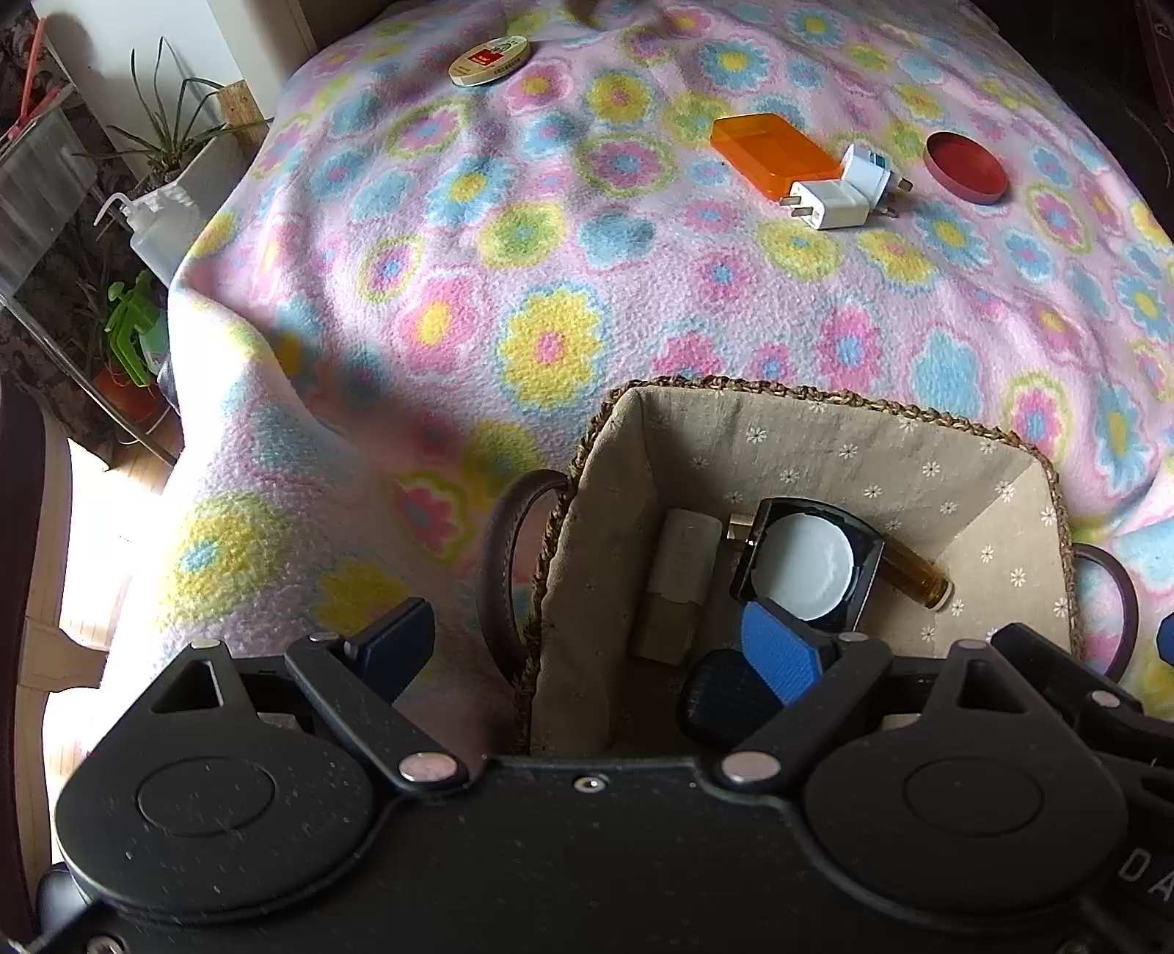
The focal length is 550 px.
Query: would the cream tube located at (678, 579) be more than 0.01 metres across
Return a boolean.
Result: true
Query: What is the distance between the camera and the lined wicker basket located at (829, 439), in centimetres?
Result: 23.6
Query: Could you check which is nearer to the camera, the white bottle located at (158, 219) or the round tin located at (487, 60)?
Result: round tin
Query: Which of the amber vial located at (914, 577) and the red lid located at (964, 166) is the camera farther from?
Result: red lid
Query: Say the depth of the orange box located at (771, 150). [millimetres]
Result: 294
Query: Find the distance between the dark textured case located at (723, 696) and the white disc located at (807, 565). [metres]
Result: 0.080
